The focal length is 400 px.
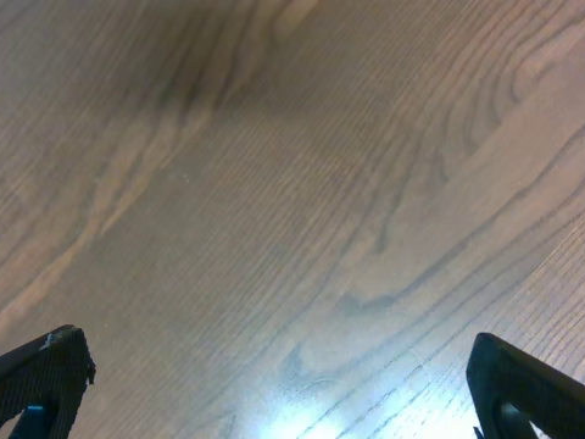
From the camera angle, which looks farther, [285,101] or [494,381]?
[285,101]

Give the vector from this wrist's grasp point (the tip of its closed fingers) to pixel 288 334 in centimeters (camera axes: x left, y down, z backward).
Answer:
(-0.1, 5.9, -22.7)

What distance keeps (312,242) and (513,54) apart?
8.87 inches

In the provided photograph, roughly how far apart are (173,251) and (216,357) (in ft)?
0.308

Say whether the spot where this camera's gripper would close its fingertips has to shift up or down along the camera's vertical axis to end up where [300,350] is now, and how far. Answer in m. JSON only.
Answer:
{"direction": "down", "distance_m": 0.072}

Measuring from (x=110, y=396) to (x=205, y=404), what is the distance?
80mm

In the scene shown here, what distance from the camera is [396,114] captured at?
1.078 feet

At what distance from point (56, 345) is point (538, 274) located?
34.4 cm

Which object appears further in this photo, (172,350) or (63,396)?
(172,350)

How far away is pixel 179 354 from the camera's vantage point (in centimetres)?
32.2

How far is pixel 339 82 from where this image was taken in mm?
330

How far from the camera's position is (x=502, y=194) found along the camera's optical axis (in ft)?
1.066

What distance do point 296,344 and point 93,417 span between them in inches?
7.14

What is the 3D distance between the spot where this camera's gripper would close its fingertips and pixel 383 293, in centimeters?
24.2

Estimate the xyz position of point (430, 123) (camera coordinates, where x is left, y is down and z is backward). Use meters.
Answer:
(-0.113, -0.078, -0.328)

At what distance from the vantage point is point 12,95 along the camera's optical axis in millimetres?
334

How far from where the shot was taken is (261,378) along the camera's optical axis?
320mm

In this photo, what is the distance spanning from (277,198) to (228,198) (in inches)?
1.60

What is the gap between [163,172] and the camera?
1.079 ft

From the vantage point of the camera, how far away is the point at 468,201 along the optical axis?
1.066ft

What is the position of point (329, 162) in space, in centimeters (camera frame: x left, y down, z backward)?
(-3.0, -4.7, -32.7)

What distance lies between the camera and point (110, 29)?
1.101ft

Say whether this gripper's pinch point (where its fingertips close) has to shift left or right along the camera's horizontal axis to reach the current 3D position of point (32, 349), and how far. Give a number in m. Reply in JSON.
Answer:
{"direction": "left", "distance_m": 0.046}

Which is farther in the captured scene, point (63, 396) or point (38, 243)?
point (38, 243)

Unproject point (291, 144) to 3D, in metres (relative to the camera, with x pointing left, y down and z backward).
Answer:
(0.001, -0.062, -0.328)
